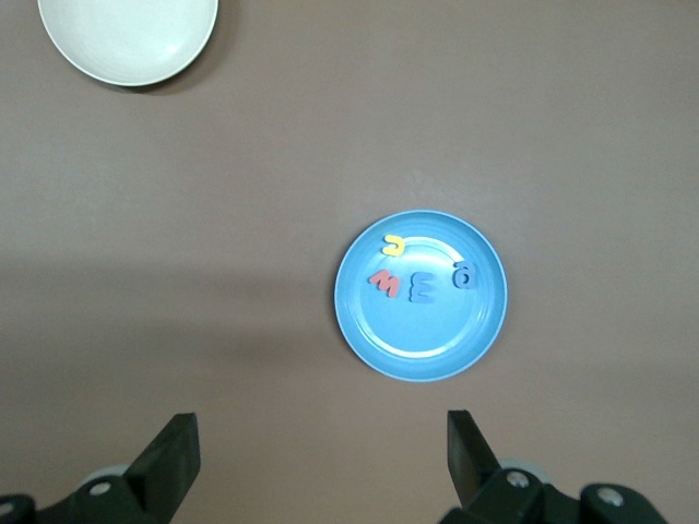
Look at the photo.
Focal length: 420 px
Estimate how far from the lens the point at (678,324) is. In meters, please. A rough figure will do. 0.51 meters.
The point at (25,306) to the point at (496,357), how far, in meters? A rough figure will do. 0.57 meters.
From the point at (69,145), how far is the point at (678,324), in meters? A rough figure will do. 0.76 meters.
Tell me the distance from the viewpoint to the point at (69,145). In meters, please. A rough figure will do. 0.49 meters.
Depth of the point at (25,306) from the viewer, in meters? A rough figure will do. 0.50 meters.
